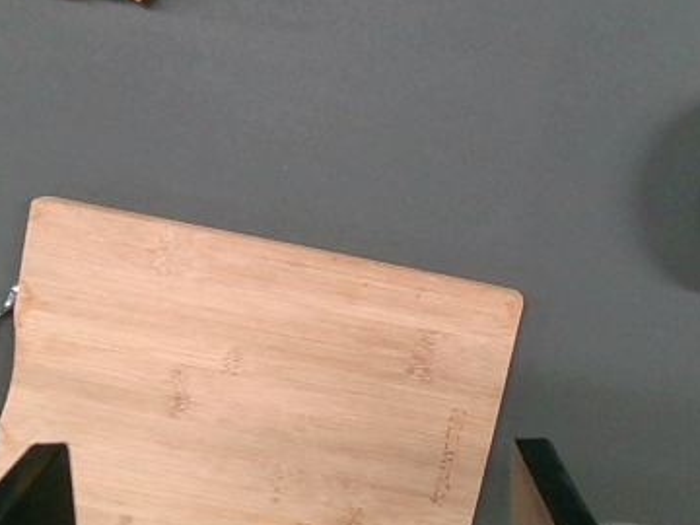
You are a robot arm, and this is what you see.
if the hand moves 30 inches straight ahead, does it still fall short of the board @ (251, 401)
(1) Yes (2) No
2
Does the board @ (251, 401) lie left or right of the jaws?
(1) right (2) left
2
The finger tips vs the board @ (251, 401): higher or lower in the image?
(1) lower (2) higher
1
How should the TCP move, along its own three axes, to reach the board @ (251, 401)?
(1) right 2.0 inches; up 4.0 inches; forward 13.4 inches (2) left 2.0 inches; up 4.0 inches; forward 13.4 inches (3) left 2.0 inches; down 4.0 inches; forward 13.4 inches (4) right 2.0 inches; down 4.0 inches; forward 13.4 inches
3
